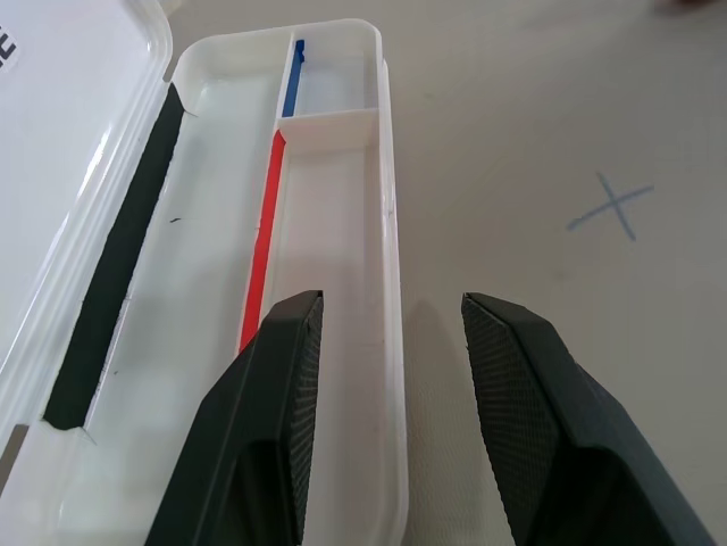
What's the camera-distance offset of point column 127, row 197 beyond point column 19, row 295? 0.041 meters
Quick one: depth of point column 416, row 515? 0.093 meters
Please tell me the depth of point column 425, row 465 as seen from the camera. 0.097 meters
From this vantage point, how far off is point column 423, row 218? 0.136 meters
